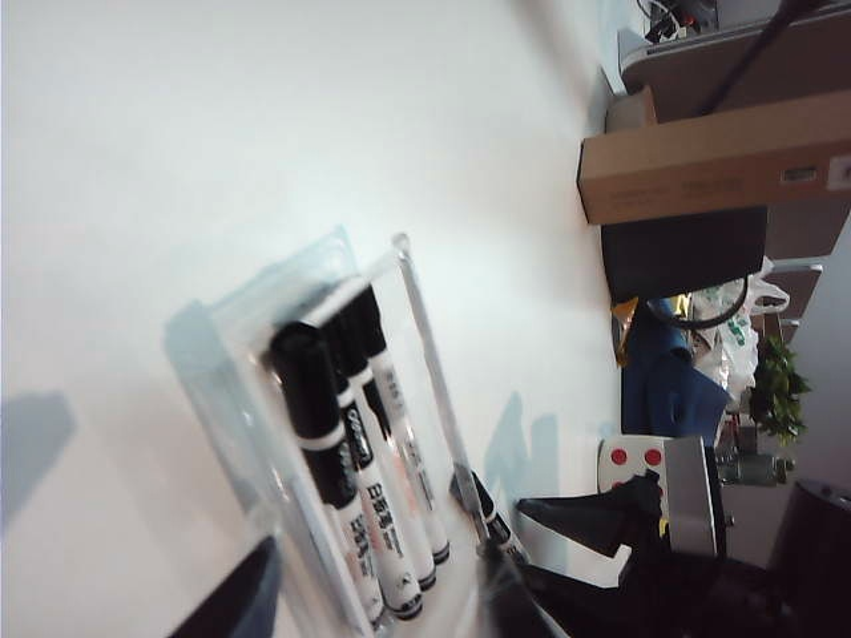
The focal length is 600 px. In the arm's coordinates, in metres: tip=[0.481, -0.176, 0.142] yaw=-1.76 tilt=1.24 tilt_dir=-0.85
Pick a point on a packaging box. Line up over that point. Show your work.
Packaging box: pixel (241, 400)
Spot straight below the gripper: (23, 542)
Offset right in the image: about 0.057 m
Offset up in the image: about 0.044 m
Image right, in the arm's axes = (cos(yaw), sin(yaw)) = (cos(-1.76), sin(-1.76)) = (-0.188, -0.982)
Image up, in the arm's axes = (-sin(yaw), cos(yaw)) = (0.982, -0.188)
Move = offset right * image right + offset up * image up = 0.057 * (-0.188, -0.982) + 0.044 * (0.982, -0.188) = (0.032, -0.064) m
New position = tip + move = (0.481, -0.176) + (0.032, -0.064) = (0.513, -0.240) m
Length of the move = sqrt(0.032^2 + (-0.064)^2) = 0.072 m
Already lined up (within 0.02 m)? 0.072 >= 0.02, so no
